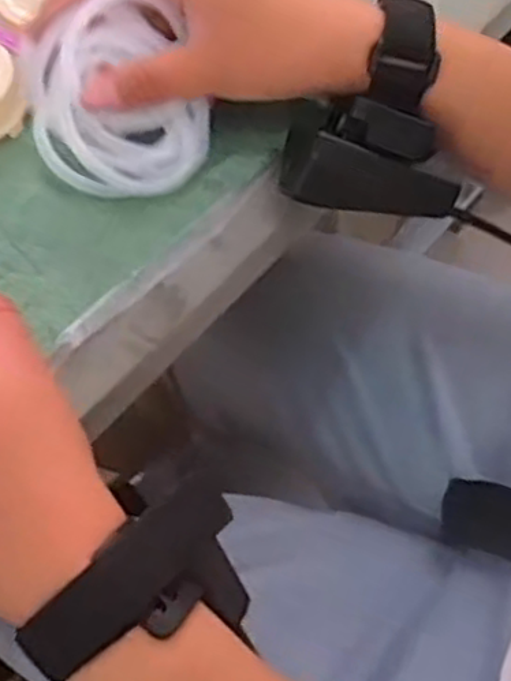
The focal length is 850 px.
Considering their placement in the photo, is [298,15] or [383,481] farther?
[383,481]

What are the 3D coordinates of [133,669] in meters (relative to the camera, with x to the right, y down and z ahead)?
(-0.039, 0.103, 0.275)

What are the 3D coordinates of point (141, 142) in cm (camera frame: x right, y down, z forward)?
(-4.8, -8.4, 35.3)

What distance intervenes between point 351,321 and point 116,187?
203 millimetres

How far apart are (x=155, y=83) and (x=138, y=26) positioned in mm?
31

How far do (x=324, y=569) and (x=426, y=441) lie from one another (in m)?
0.089

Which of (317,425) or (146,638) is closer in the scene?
(146,638)

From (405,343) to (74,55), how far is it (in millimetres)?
258

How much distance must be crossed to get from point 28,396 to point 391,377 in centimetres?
25.0

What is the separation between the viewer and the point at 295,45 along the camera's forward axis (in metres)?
0.331

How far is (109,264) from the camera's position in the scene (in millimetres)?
346

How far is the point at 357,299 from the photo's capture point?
515 millimetres

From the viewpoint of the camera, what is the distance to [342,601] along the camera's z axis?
17.69 inches

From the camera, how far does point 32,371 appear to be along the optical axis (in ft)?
1.015

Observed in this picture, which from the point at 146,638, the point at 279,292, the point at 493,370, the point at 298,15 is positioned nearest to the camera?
the point at 146,638

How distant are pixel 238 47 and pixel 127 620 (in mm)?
215

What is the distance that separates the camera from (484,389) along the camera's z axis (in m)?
0.474

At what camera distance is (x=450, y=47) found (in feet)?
1.096

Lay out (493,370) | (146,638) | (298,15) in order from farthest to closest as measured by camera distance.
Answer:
(493,370)
(298,15)
(146,638)

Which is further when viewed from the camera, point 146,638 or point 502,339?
point 502,339

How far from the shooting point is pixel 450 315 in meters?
0.502

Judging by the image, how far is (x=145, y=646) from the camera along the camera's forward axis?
0.276 m

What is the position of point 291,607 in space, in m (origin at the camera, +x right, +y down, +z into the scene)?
(0.018, 0.135, 0.442)
